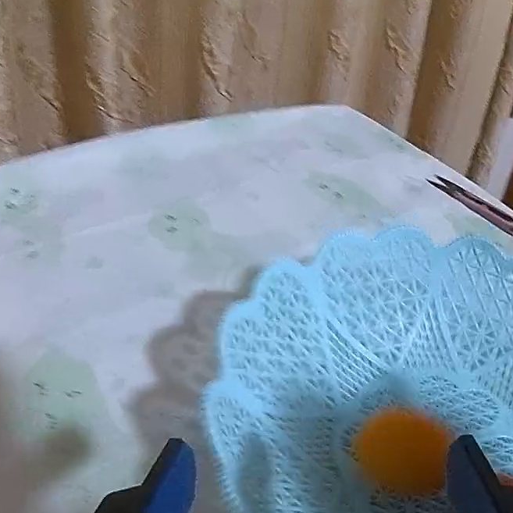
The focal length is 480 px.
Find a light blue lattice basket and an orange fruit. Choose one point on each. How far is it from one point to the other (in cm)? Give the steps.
Light blue lattice basket: pixel (483, 314), depth ≈ 26.3 cm
Orange fruit: pixel (400, 450), depth ≈ 19.7 cm
Difference across the image ≈ 8.4 cm
Depth difference = 26.3 - 19.7 = 6.6 cm
Distance = √(difference across the image² + depth difference²) = √(8.4² + 6.6²) = 10.7 cm
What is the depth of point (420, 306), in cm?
26.5
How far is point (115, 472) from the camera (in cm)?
19.6
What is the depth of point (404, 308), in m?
0.263
